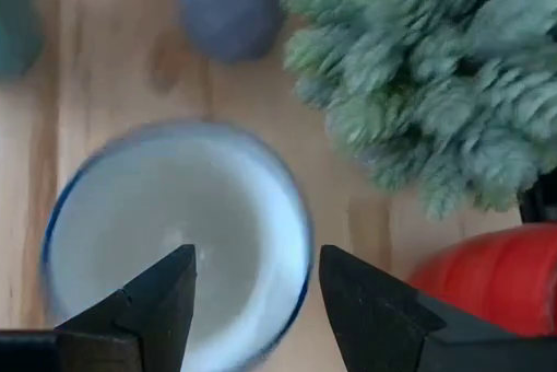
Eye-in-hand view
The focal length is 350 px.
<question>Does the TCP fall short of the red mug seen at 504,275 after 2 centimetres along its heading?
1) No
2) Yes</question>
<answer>2)</answer>
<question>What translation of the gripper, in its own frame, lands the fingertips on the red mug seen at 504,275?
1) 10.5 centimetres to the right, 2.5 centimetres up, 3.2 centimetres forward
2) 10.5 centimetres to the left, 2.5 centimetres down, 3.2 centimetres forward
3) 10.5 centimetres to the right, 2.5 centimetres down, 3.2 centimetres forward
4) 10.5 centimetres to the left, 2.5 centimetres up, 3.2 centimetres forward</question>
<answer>3)</answer>
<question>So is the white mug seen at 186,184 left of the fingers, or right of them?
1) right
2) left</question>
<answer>2)</answer>
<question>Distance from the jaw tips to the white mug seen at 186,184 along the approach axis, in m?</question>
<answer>0.017 metres</answer>
